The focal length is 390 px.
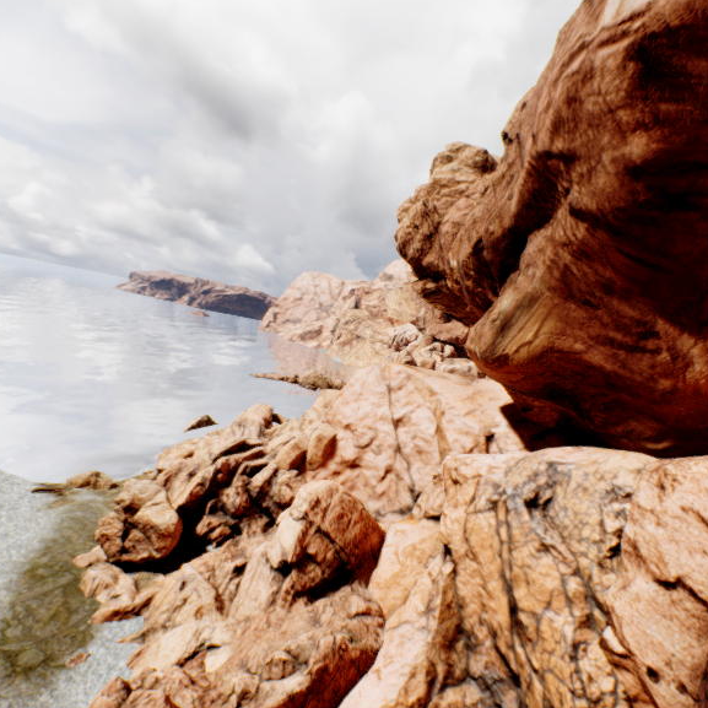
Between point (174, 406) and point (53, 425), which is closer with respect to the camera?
point (53, 425)

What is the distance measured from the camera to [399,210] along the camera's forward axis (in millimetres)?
56213

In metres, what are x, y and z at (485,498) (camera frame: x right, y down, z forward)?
(4.22, 4.61, 12.59)

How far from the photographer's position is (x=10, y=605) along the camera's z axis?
13.6 meters

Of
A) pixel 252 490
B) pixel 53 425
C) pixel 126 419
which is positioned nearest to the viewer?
pixel 252 490

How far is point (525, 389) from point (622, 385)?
12.2ft

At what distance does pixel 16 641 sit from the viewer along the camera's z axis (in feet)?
41.0

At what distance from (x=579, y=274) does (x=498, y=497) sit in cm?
693

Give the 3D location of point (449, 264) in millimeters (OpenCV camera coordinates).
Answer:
(4686, -4385, 18948)

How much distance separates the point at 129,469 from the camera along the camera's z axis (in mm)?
26549

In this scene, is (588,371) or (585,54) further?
(588,371)

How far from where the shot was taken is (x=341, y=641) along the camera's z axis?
12137mm

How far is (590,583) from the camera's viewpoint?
958 centimetres

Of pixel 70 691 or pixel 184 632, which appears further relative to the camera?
pixel 184 632

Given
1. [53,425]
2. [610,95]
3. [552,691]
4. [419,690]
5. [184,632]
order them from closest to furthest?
[610,95], [552,691], [419,690], [184,632], [53,425]

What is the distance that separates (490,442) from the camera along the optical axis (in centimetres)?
1631

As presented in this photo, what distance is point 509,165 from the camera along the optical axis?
1534 centimetres

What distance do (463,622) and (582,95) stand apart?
1485cm

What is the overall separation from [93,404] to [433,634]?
36.6 metres

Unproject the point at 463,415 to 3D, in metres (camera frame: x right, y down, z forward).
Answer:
(4.82, 2.67, 17.21)

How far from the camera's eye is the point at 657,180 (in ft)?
25.6

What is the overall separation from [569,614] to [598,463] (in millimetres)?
3869

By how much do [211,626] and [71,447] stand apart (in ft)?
68.0
